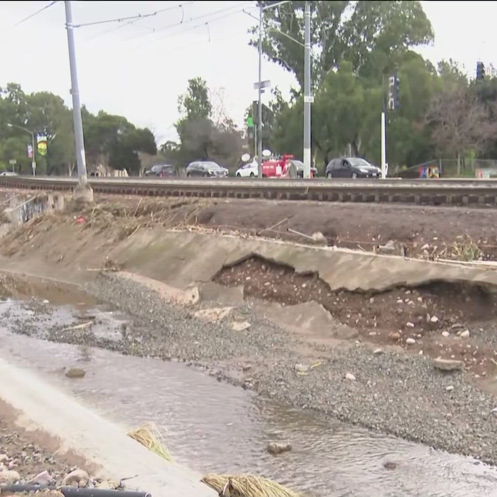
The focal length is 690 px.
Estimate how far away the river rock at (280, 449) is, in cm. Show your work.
Edge pixels: (265, 447), (291, 449)
Actual size ≈ 23.6 cm
Apparent size = √((291 − 265)² + (449 − 447)²) = 26 px
Depth = focal length × actual size / apparent size = 690 × 23.6 / 26 = 626.3 cm
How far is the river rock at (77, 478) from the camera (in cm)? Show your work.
Edge pixels: (63, 478), (89, 480)
Actual size ≈ 15.9 cm
Apparent size = √((89 − 63)² + (480 − 478)²) = 26 px
Depth = focal length × actual size / apparent size = 690 × 15.9 / 26 = 422.0 cm
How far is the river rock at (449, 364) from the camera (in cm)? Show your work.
Edge pixels: (431, 363), (463, 367)
Actual size ≈ 36.0 cm
Apparent size = √((463 − 431)² + (367 − 363)²) = 32 px
Depth = focal length × actual size / apparent size = 690 × 36.0 / 32 = 776.2 cm
